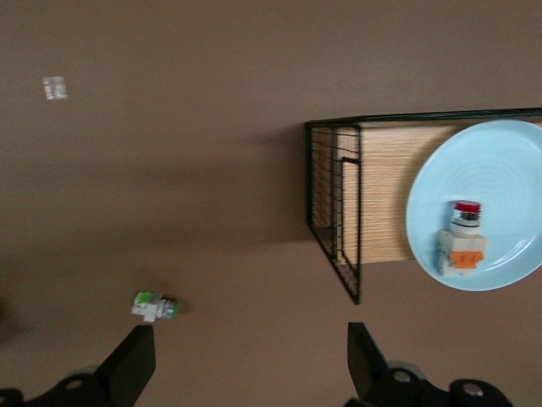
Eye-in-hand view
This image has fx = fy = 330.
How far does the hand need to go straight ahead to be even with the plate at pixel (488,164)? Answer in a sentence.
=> Ignoring sideways offset, the plate at pixel (488,164) is ahead of the fingertips along the approach axis by 18.6cm.
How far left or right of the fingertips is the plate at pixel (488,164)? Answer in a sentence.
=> The side-to-side move that centers the gripper on the plate at pixel (488,164) is 23.5cm to the right.
